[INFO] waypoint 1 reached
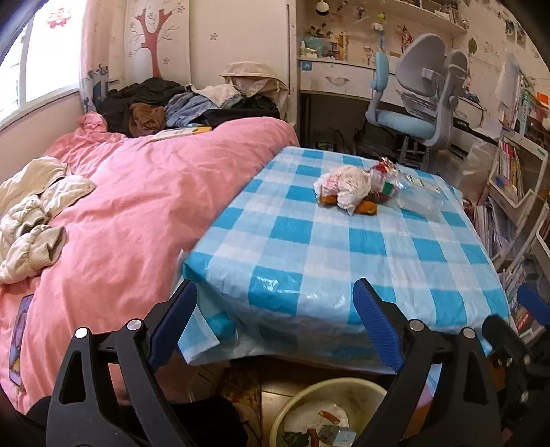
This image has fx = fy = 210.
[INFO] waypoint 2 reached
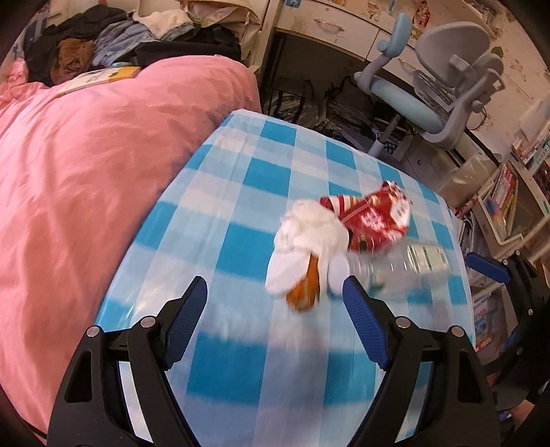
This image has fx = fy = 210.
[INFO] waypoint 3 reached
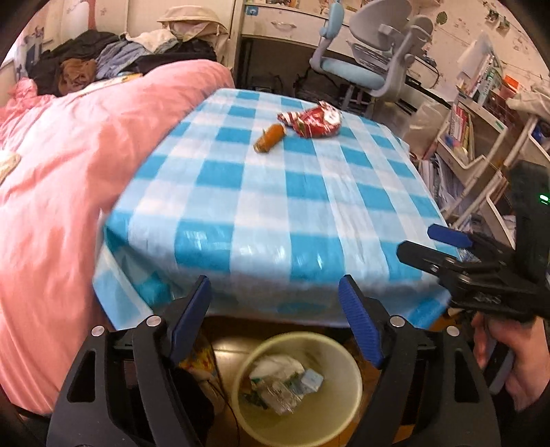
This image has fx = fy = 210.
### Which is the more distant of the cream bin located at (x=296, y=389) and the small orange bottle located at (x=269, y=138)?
the cream bin

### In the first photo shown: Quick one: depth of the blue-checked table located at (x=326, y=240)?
approximately 0.284 metres

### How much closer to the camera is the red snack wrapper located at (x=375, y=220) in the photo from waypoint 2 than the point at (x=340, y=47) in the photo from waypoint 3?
0.555 metres

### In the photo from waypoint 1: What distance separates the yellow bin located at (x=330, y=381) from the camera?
approximately 0.264 metres

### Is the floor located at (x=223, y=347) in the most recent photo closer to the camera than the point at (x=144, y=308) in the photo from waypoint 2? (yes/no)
no

